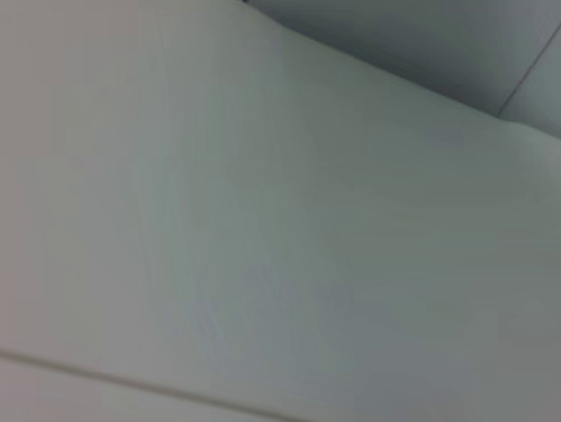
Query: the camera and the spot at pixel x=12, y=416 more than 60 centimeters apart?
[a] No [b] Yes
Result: [a] No
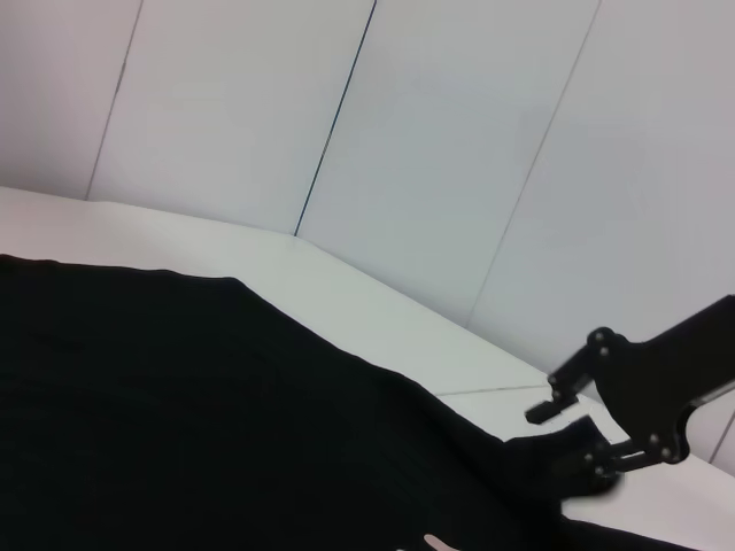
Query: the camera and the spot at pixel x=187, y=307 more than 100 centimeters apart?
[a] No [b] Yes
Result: [a] No
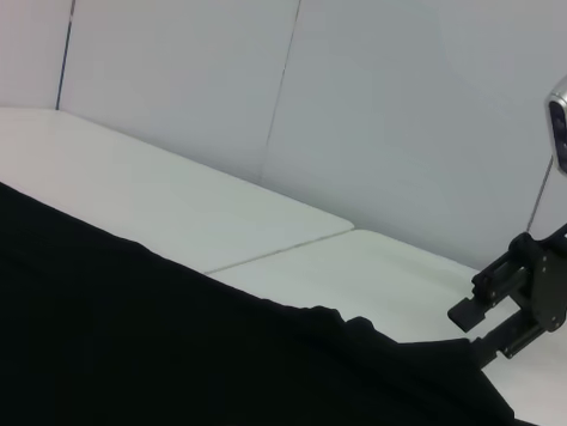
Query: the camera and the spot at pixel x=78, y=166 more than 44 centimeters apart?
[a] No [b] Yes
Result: [b] Yes
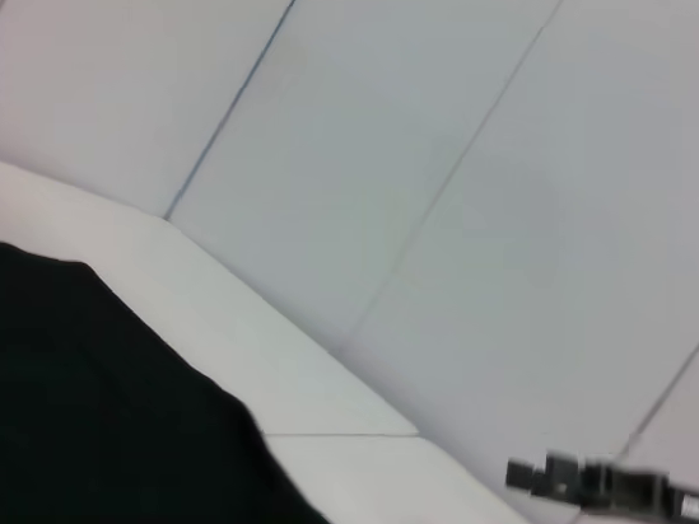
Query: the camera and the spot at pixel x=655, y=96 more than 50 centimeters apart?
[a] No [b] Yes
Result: [b] Yes
